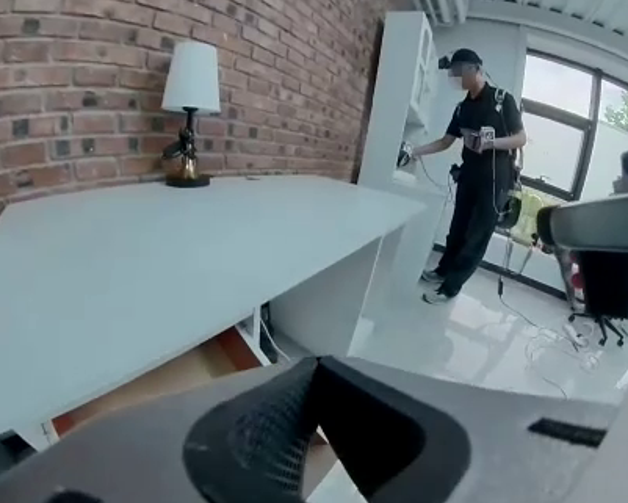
Camera distance of point x=418, y=220, in m?
Answer: 1.51 meters
Estimate the camera's range to point x=277, y=39. Give it in m.
Answer: 0.76 meters
Straight-line distance, point x=494, y=275 to point x=298, y=226, in m?
Answer: 2.72 meters
Tell me the distance from the viewpoint to point x=494, y=275. Give it in m.
Answer: 2.26 meters
Let me know the depth of point x=495, y=249. Give it in m.
Answer: 2.30 meters
which one is more distant point x=149, y=328 or point x=453, y=328
Answer: point x=453, y=328
Work out how far point x=298, y=226 is from the camera's viewpoint. Give it in m.
Answer: 0.45 meters
What's the as-the-crow-flies distance from point x=453, y=328 to point x=149, y=328, in m?
Answer: 1.69 meters
